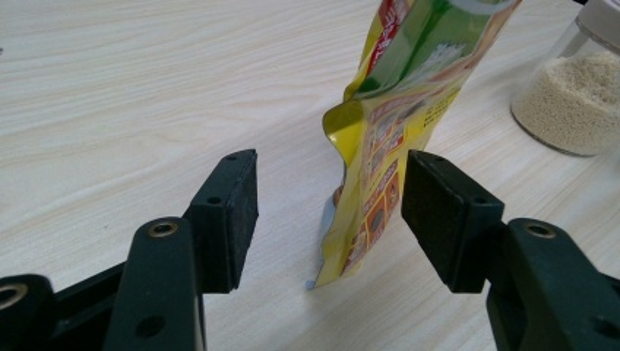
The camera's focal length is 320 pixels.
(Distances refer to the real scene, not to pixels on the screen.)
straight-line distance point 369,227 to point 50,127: 197 mm
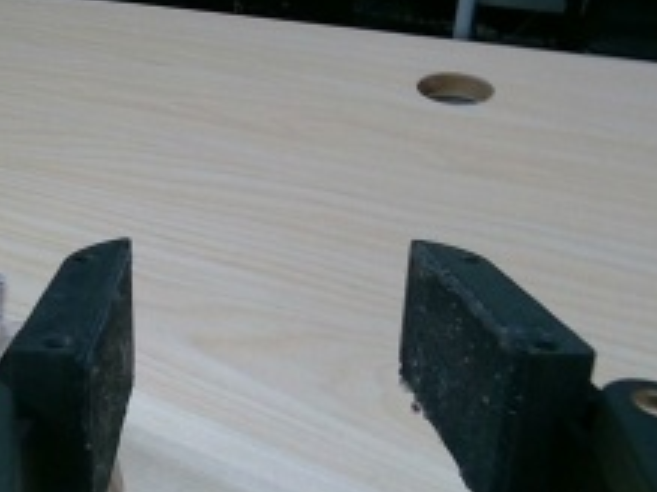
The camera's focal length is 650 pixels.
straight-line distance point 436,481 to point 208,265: 140 mm
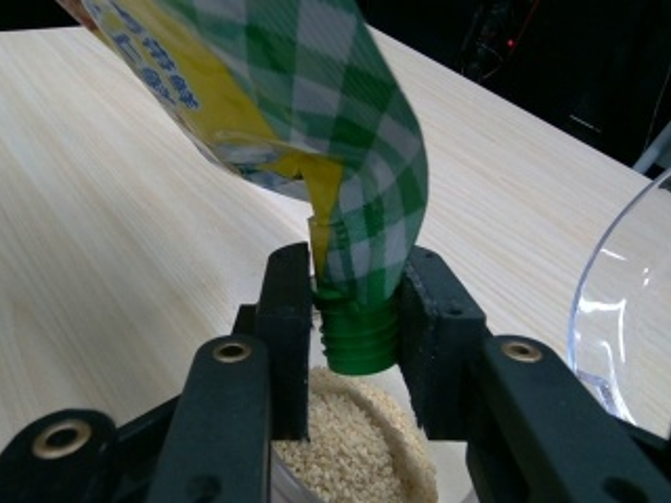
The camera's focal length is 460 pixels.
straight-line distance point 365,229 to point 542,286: 262 mm
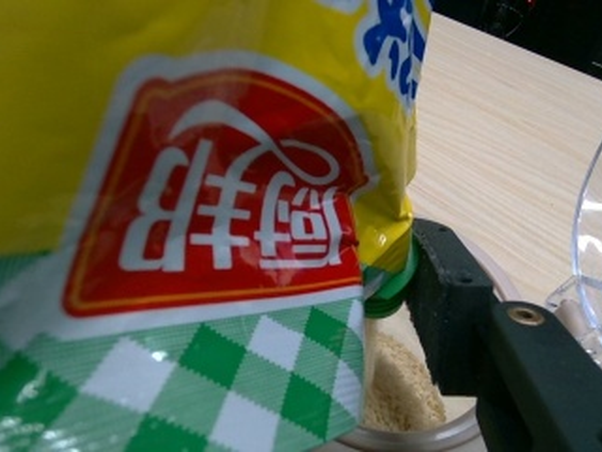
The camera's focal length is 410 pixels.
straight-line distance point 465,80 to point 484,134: 105 mm
